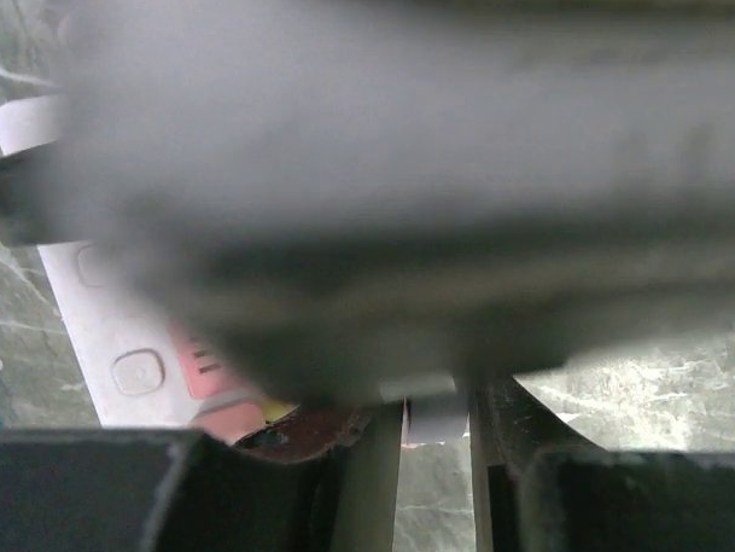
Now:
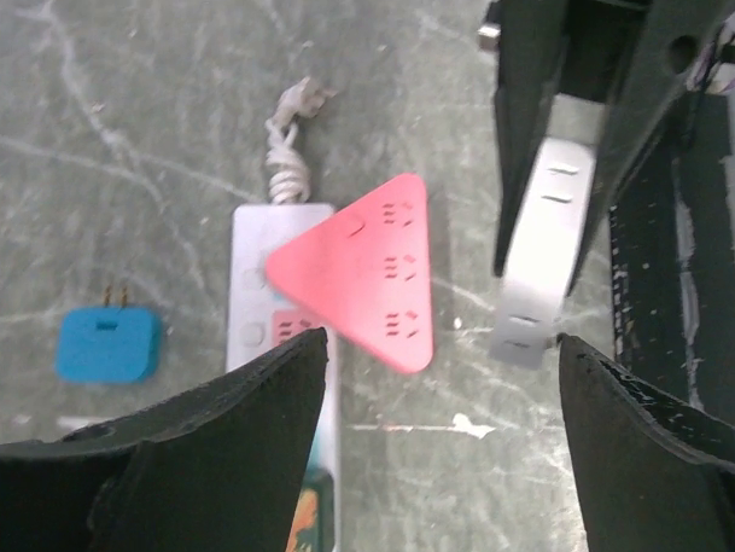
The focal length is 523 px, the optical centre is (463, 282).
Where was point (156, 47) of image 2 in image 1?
out of view
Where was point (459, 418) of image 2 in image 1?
hidden
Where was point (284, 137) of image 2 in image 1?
out of view
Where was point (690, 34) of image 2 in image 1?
moved
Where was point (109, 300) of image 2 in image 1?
out of view
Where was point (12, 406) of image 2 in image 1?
out of view
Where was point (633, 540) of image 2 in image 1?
on the gripper
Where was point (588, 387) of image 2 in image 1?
on the gripper
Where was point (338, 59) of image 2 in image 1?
out of view
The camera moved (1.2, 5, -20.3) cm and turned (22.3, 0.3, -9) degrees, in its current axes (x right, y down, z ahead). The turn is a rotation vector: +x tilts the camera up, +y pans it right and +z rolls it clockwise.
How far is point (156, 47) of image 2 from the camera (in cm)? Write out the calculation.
Same point in image 1: out of view, so can't triangulate
Estimated depth ≈ 46.2 cm
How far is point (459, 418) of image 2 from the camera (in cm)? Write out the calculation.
Same point in image 1: hidden, so can't triangulate
Estimated depth ≈ 41.6 cm
